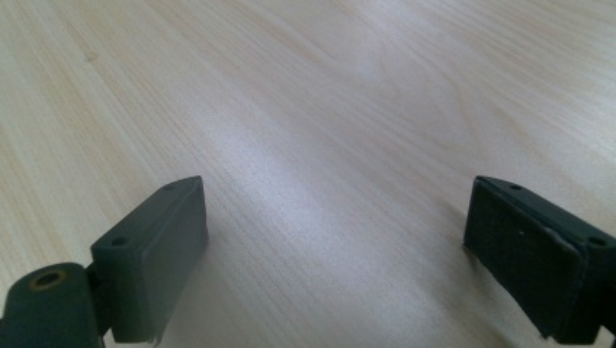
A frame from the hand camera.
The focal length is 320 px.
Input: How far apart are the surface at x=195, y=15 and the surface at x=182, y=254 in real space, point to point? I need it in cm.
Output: 13.0 cm.
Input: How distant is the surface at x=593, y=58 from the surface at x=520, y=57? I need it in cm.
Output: 3.1 cm.
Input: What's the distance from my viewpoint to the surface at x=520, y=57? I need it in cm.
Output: 14.1 cm.
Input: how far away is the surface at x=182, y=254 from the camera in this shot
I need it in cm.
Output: 7.7 cm.
